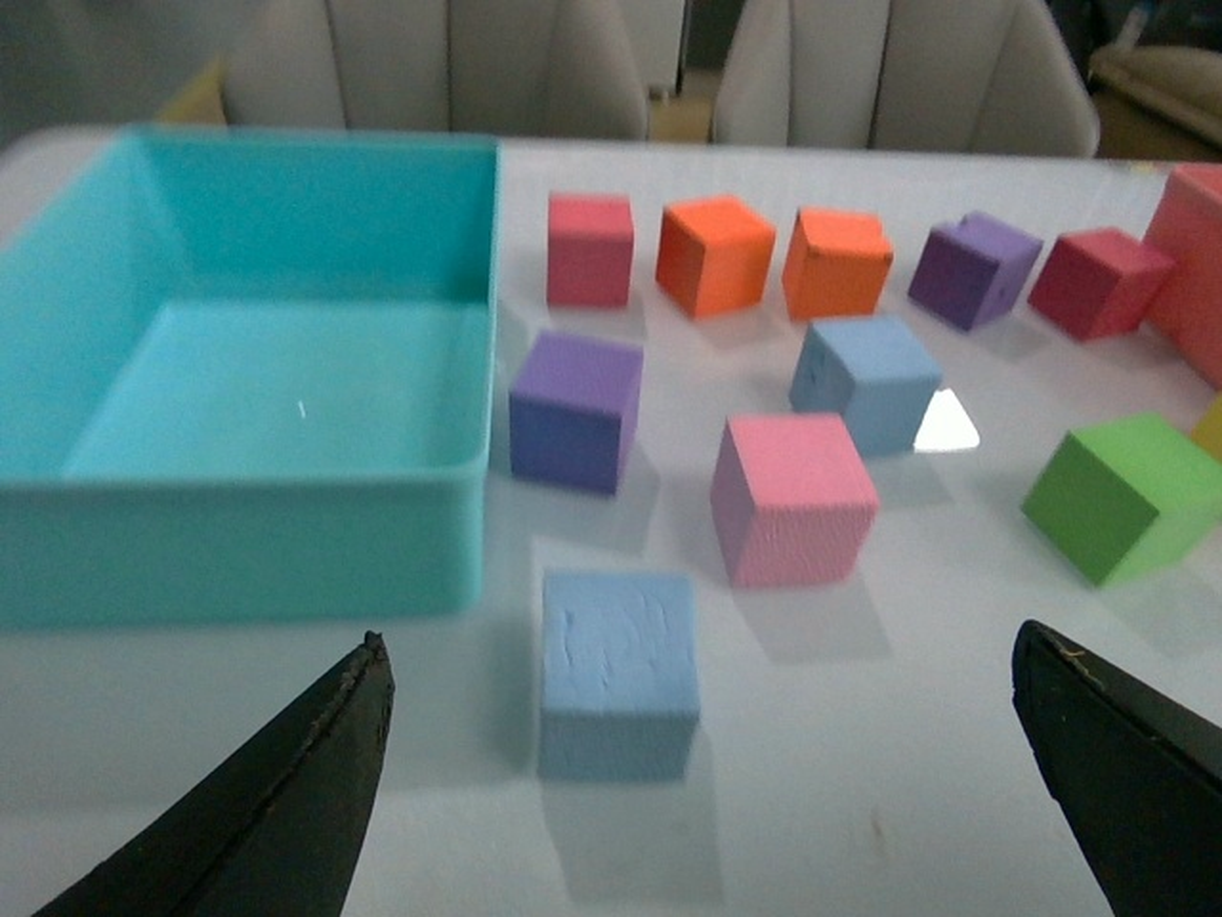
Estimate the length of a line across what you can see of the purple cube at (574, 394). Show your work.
Real span ≈ 7.8 cm
Opposite edges: (559, 482), (585, 339)
Span in the image = sqrt((585 - 559)^2 + (482 - 339)^2) = 145 px
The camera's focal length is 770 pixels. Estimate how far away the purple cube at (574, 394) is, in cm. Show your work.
Distance from the camera = focal length * real span / span in the image = 770 * 7.8 / 145 = 41.4 cm
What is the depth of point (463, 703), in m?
0.324
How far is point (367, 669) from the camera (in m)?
0.092
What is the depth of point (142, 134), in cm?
46.9
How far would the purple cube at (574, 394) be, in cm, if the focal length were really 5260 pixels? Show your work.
Distance from the camera = focal length * real span / span in the image = 5260 * 7.8 / 145 = 283.0 cm
